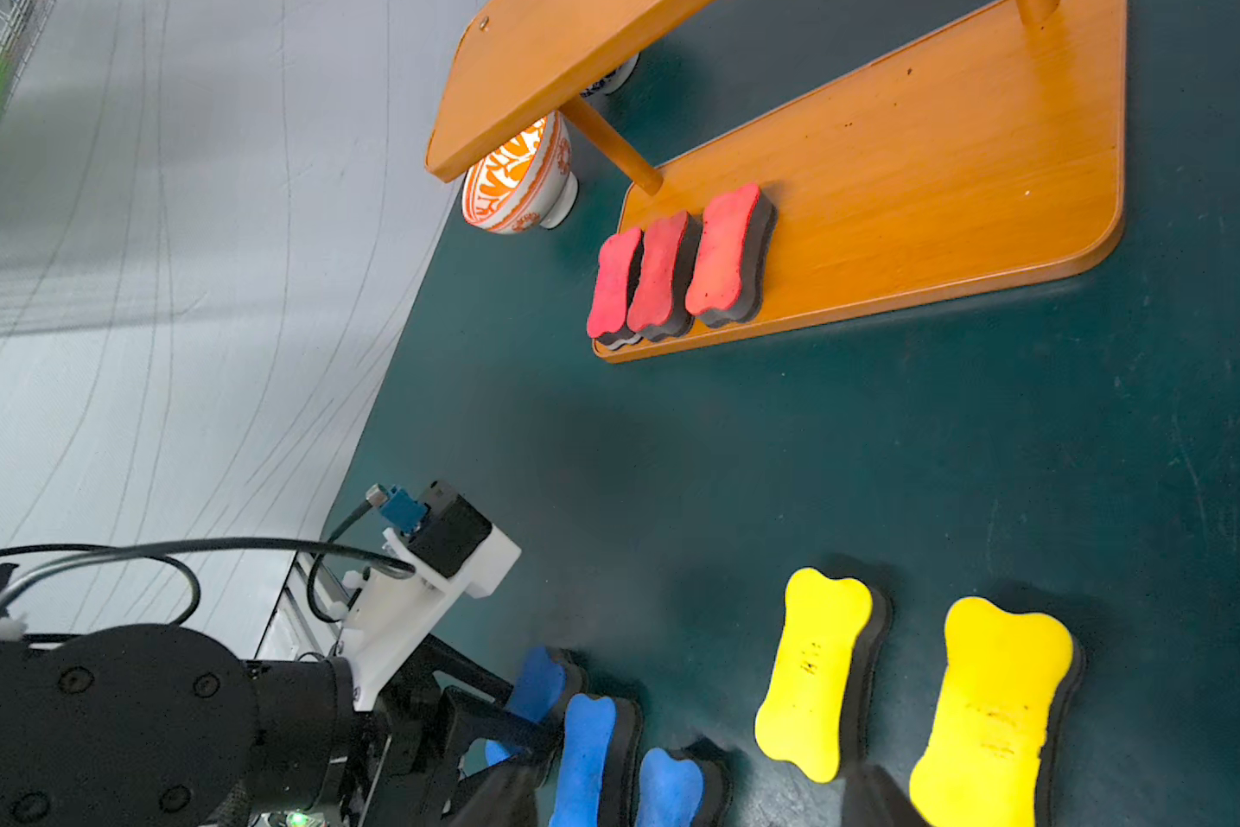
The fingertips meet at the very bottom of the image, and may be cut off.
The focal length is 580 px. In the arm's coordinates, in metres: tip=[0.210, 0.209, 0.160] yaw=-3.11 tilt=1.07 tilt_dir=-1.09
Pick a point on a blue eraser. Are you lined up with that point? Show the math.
Blue eraser: pixel (681, 783)
Where the gripper would land if it went straight down: (940, 800)
Offset right in the picture ≈ -0.103 m
Offset up in the picture ≈ 0.003 m
Picture right, in the arm's axes = (cos(yaw), sin(yaw)) = (cos(-3.11), sin(-3.11)) = (-1.000, -0.032)
Picture up, in the arm's axes = (-sin(yaw), cos(yaw)) = (0.032, -1.000)
Move = offset right × picture right + offset up × picture up = -0.103 × (-1.000, -0.032) + 0.003 × (0.032, -1.000) = (0.103, 0.000) m
Target = tip + move = (0.210, 0.209) + (0.103, 0.000) = (0.313, 0.209) m
Length of the move = √(0.103² + 0.000²) = 0.103 m
Lined up (within 0.02 m)? 0.103 ≥ 0.02, so no
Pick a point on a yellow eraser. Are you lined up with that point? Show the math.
Yellow eraser: pixel (980, 776)
Where the gripper would land if it went straight down: (940, 800)
Offset right in the picture ≈ 0.013 m
Offset up in the picture ≈ 0.007 m
Picture right, in the arm's axes = (cos(yaw), sin(yaw)) = (cos(-3.11), sin(-3.11)) = (-1.000, -0.032)
Picture up, in the arm's axes = (-sin(yaw), cos(yaw)) = (0.032, -1.000)
Move = offset right × picture right + offset up × picture up = 0.013 × (-1.000, -0.032) + 0.007 × (0.032, -1.000) = (-0.013, -0.007) m
Target = tip + move = (0.210, 0.209) + (-0.013, -0.007) = (0.197, 0.202) m
Length of the move = √((-0.013)² + (-0.007)²) = 0.015 m
Lined up (within 0.02 m)? 0.015 < 0.02, so yes
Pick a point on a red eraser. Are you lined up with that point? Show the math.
Red eraser: pixel (617, 257)
Where the gripper would land if it went straight down: (940, 800)
Offset right in the picture ≈ -0.136 m
Offset up in the picture ≈ 0.283 m
Picture right, in the arm's axes = (cos(yaw), sin(yaw)) = (cos(-3.11), sin(-3.11)) = (-1.000, -0.032)
Picture up, in the arm's axes = (-sin(yaw), cos(yaw)) = (0.032, -1.000)
Move = offset right × picture right + offset up × picture up = -0.136 × (-1.000, -0.032) + 0.283 × (0.032, -1.000) = (0.145, -0.279) m
Target = tip + move = (0.210, 0.209) + (0.145, -0.279) = (0.355, -0.070) m
Length of the move = √(0.145² + (-0.279)²) = 0.314 m
Lined up (within 0.02 m)? 0.314 ≥ 0.02, so no
